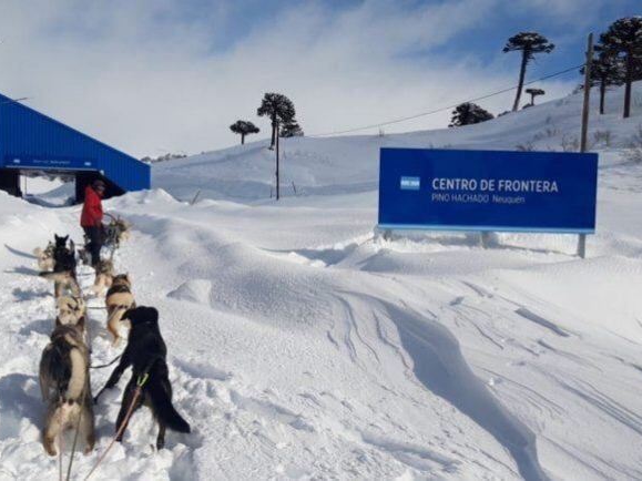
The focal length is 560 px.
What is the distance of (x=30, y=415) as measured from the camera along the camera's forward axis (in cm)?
376

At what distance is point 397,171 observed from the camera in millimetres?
10527

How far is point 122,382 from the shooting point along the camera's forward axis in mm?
4410

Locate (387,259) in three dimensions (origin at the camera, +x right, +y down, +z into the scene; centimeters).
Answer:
(107, 31, 908)

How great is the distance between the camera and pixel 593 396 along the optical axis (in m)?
4.53

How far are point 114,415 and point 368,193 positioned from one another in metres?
19.9

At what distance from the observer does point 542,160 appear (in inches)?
414

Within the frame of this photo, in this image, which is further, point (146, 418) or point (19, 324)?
point (19, 324)

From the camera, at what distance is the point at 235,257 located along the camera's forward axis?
8.91 metres

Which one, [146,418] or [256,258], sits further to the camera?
[256,258]

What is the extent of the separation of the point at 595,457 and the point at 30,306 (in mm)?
5770

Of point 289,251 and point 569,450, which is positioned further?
point 289,251

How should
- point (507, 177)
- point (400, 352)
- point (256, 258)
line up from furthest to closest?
point (507, 177) > point (256, 258) > point (400, 352)

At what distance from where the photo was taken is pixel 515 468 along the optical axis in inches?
147

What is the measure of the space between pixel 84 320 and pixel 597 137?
134 ft

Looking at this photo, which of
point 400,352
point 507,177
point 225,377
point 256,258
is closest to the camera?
point 225,377

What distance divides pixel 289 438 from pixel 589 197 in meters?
8.80

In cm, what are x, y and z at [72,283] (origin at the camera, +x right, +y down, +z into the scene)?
(-309, 53, 698)

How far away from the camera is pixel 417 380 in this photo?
5.08 m

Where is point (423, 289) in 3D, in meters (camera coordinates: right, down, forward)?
(1.28, 0.62, 7.08)

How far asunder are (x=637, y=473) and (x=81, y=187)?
37523 mm

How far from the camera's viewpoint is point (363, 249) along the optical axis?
33.7 feet

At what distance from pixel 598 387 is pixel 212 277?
17.5ft
